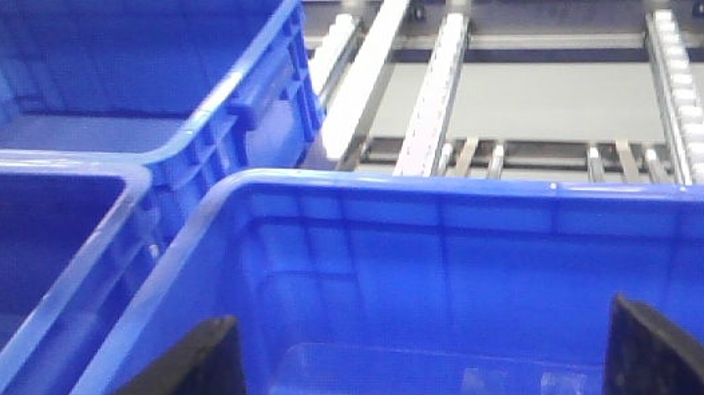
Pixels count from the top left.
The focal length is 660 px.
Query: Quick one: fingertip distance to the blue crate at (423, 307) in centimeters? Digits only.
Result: 35.4
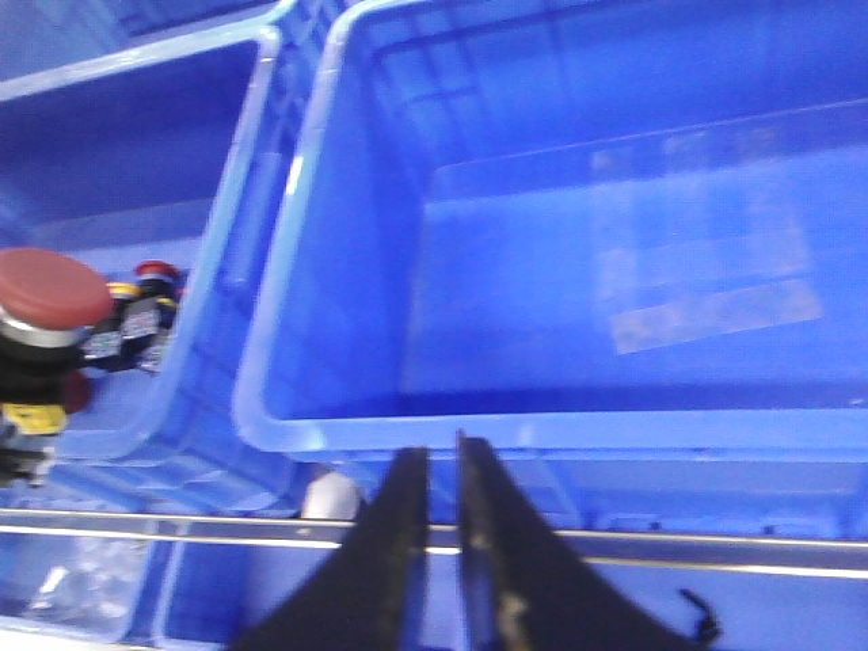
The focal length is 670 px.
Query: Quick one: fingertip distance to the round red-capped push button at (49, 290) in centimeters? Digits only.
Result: 15.5
